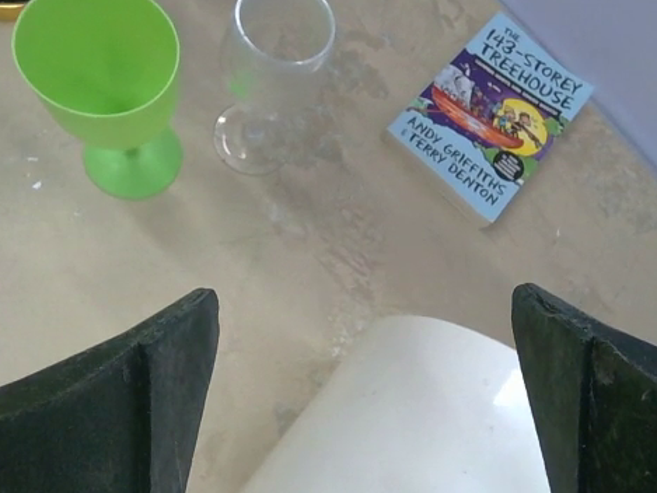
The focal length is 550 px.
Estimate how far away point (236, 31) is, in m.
0.309
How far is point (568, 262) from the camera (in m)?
0.547
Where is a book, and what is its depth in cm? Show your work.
Pixel: (481, 128)
Edges: (439, 72), (540, 160)
Span in pixels = sqrt((540 - 439)^2 + (160 - 72)^2) = 134 px
Physical span: about 12.9 cm
Distance from the camera = focal length * physical span / span in pixels = 550 * 12.9 / 134 = 52.9 cm
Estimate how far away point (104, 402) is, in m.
0.086
